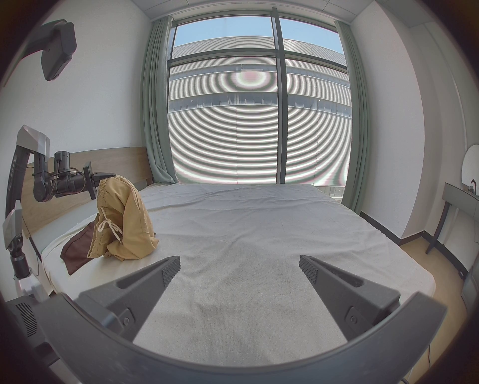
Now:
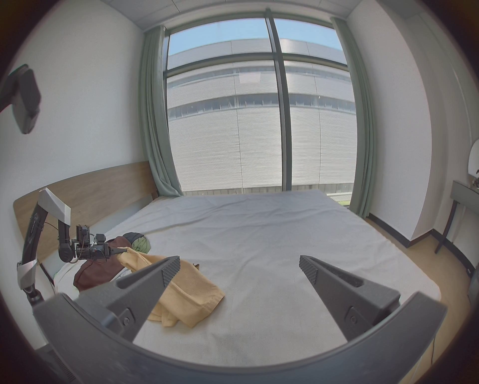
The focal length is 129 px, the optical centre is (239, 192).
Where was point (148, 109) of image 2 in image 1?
[150, 96]
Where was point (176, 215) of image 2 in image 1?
[170, 198]
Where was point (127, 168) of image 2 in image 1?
[125, 151]
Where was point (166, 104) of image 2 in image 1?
[167, 93]
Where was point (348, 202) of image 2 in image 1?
[340, 201]
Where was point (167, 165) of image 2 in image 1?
[164, 151]
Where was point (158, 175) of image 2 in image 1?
[155, 161]
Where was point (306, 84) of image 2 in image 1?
[305, 83]
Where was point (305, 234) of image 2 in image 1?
[296, 218]
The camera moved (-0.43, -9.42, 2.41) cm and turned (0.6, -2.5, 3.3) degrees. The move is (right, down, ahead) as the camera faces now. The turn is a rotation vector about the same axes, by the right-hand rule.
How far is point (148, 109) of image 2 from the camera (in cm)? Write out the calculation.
Match in image 1: (150, 96)
Lens distortion: too large to triangulate
Depth by eye: about 112.6 cm
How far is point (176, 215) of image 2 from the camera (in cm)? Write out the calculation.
Match in image 1: (170, 198)
Lens distortion: too large to triangulate
Depth by eye: about 99.9 cm
